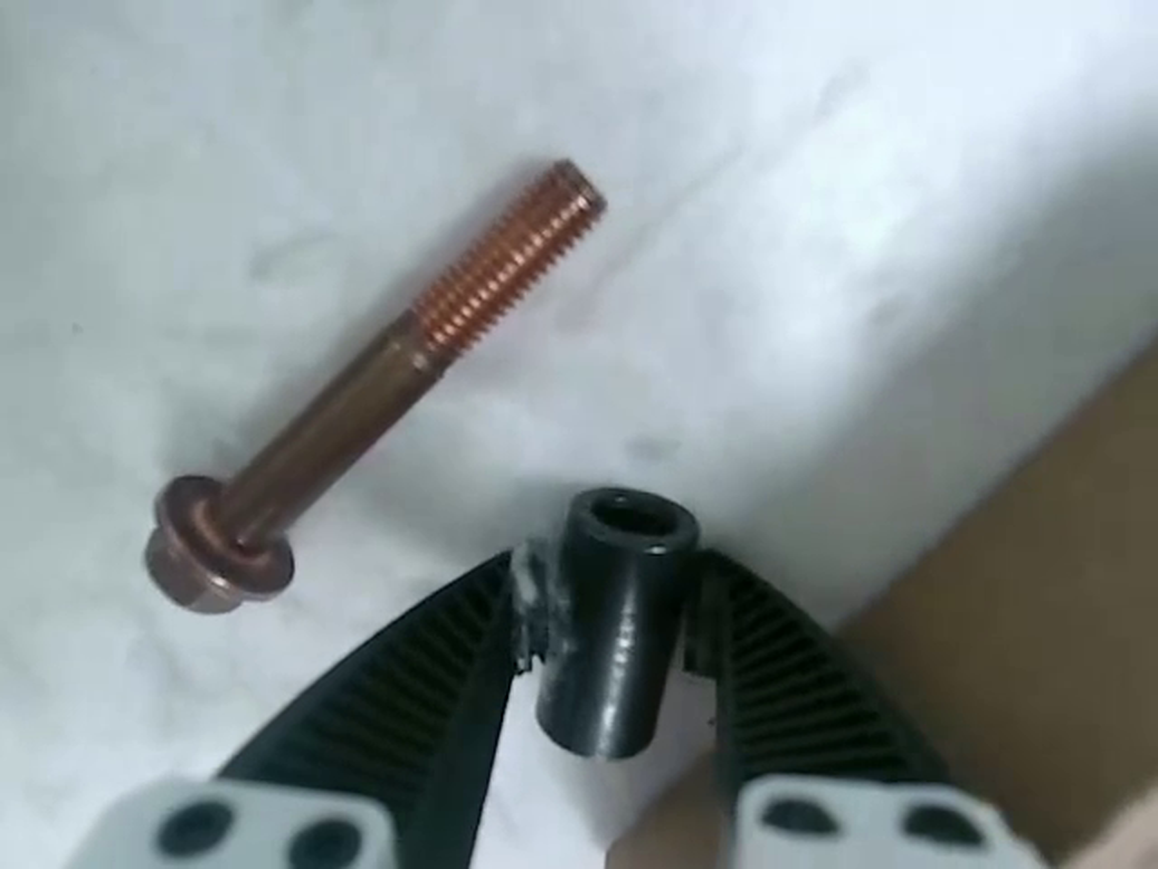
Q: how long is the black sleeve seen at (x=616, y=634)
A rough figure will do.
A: 4 cm
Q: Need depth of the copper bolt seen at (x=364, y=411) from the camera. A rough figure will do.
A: 10 cm
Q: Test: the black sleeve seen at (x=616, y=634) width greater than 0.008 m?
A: Yes
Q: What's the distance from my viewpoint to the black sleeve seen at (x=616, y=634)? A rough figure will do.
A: 11 cm
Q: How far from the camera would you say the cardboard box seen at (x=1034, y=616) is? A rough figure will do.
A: 9 cm
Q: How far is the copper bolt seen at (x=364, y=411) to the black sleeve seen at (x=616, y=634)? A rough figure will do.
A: 4 cm
